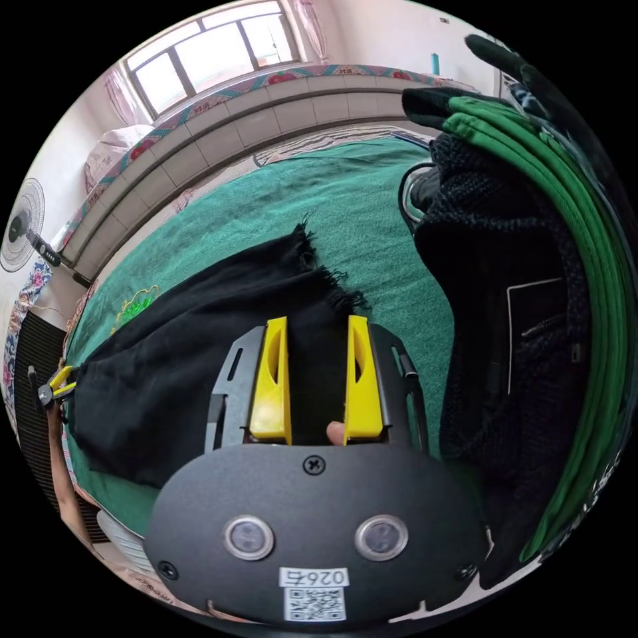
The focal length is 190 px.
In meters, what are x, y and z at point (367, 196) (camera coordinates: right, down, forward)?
(0.211, -0.543, 0.661)

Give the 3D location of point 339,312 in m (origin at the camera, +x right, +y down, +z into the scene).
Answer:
(0.057, -0.033, 0.481)

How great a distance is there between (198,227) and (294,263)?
71.6cm

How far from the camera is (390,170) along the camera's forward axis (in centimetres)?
71.2

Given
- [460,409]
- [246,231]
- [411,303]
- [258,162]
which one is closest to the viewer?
[460,409]

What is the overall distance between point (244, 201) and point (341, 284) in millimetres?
736

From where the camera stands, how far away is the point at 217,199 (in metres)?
0.85

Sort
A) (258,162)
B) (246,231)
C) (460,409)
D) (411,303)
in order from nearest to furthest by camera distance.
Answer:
(460,409), (411,303), (246,231), (258,162)

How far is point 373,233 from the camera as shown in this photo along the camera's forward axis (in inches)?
23.14

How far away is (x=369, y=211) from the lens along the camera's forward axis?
0.63 metres

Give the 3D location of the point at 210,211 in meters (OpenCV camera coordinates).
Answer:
(-0.606, -0.638, 0.831)

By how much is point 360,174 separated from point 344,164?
0.468 ft

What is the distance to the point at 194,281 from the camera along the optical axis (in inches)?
24.49

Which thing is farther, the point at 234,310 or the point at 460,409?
the point at 234,310

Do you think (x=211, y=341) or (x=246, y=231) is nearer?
(x=211, y=341)

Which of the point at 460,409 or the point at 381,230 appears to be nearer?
the point at 460,409

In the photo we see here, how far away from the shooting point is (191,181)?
1.91m

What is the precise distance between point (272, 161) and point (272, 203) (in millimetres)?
674

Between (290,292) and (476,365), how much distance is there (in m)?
0.49

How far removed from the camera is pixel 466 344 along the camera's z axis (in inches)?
12.90

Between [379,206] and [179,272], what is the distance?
940mm

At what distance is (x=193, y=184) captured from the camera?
6.429ft

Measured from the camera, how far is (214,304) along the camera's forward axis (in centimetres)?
54.3
